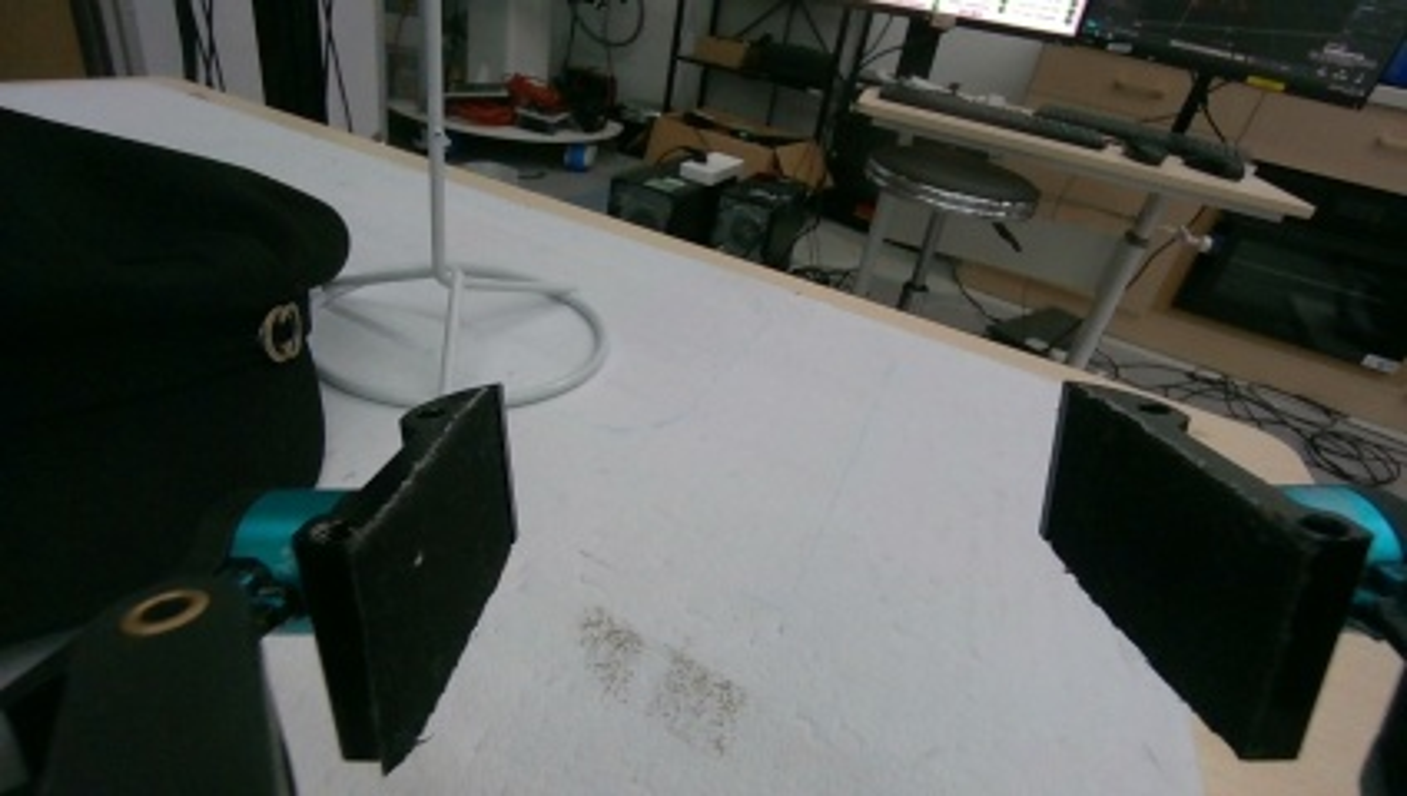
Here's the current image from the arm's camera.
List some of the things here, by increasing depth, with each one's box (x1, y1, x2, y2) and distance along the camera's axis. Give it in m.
1. black hat: [0, 109, 348, 643], 0.186 m
2. wooden desk: [0, 80, 1241, 796], 0.252 m
3. wooden desk: [856, 90, 1314, 368], 1.233 m
4. round metal stool: [856, 146, 1039, 308], 1.283 m
5. black keyboard: [1035, 106, 1244, 179], 1.354 m
6. black keyboard: [879, 83, 1108, 149], 1.406 m
7. black electronic device: [607, 163, 723, 245], 1.592 m
8. black electronic device: [713, 179, 806, 269], 1.740 m
9. wooden drawer cabinet: [1241, 96, 1407, 196], 1.883 m
10. black electronic device: [1175, 163, 1407, 375], 2.065 m
11. wooden drawer cabinet: [1022, 46, 1261, 139], 2.102 m
12. cardboard box: [644, 109, 830, 189], 2.493 m
13. black electronic device: [750, 36, 833, 90], 2.895 m
14. cardboard box: [690, 36, 750, 70], 2.948 m

